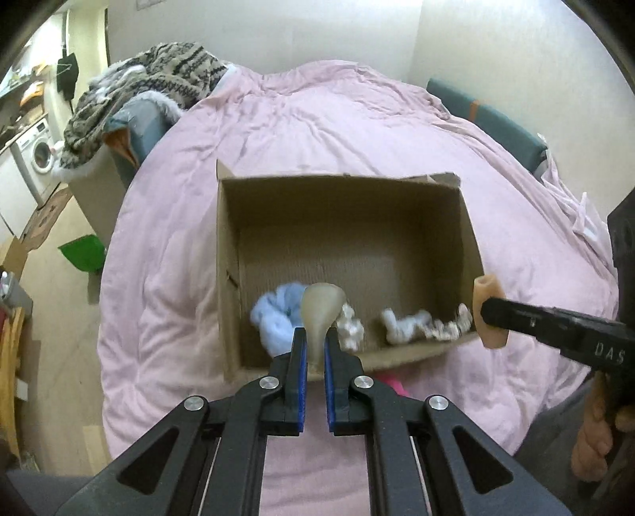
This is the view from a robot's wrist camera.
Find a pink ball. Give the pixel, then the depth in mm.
I don't see the pink ball anywhere in the frame.

distance camera the open cardboard box located at (345, 246)
A rough figure will do. Tell me briefly.
Somewhere near 326 mm.

Point to a white scrunchie, then give the depth in mm.
(351, 328), 259 mm

How far is it from the spot at (213, 416) over to the spot at (437, 154)? A rough figure will do. Tell me briefly.
It comes to 877 mm.

